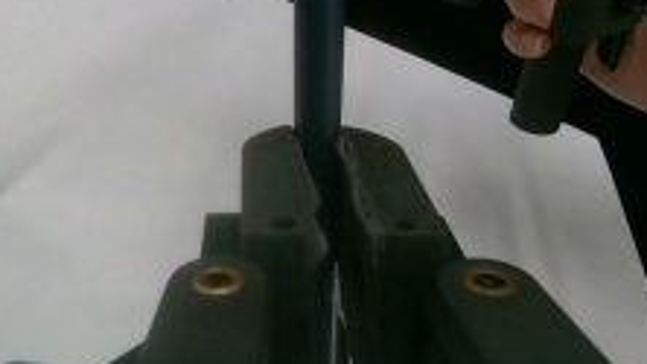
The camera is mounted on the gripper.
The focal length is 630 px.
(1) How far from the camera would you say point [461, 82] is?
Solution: That's 511 mm.
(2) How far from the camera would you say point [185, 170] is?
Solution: That's 282 mm.
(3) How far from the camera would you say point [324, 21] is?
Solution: That's 90 mm.
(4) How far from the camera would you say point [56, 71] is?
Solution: That's 301 mm.
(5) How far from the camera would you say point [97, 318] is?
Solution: That's 203 mm.
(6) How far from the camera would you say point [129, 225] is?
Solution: That's 241 mm.
